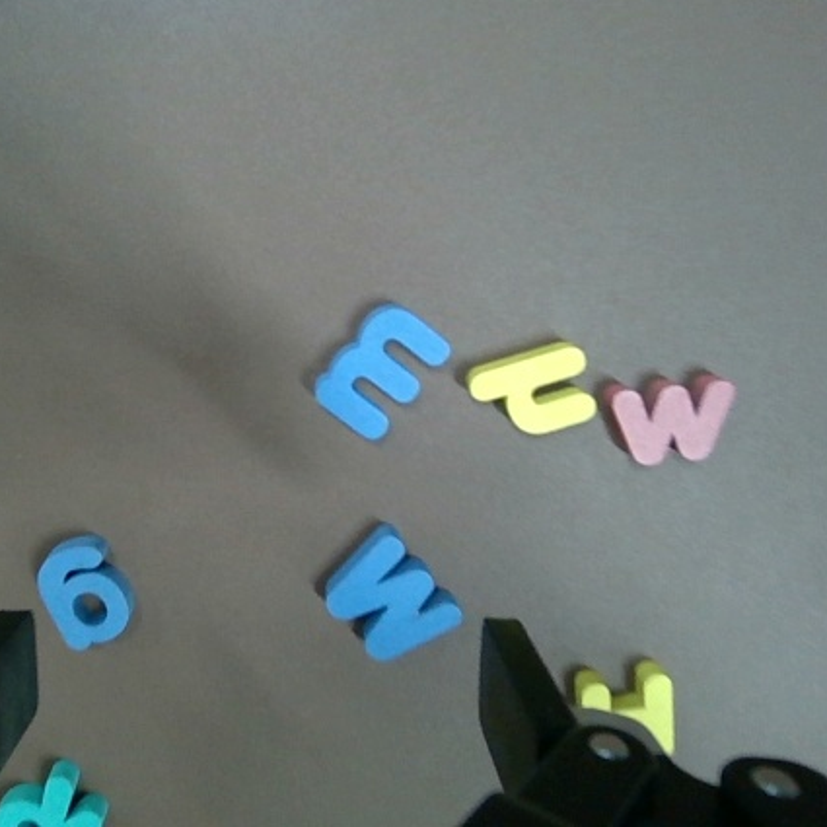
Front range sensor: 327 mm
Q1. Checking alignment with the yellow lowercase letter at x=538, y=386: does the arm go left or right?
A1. Right, I think.

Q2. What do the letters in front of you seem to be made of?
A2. They look like they're made of foam, or possibly painted wood.

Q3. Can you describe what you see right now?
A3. I see several blue, yellow, pink and teal letter-shaped pieces scattered on a plain grey surface, with parts of my black gripper at the lower edge.

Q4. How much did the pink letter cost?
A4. I can't tell its price from the photo.

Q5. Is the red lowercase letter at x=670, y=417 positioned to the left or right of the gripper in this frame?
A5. right

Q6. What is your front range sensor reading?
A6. It reads 327 mm.

